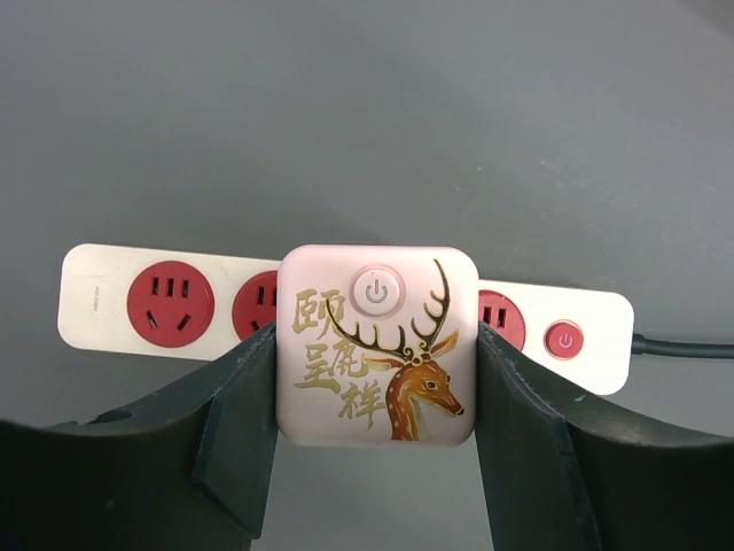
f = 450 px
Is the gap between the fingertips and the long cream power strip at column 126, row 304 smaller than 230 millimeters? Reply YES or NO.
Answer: YES
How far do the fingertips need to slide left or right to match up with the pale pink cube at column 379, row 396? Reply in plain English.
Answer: The TCP must translate sideways to align with the pale pink cube at column 379, row 396, by 1 millimeter right.
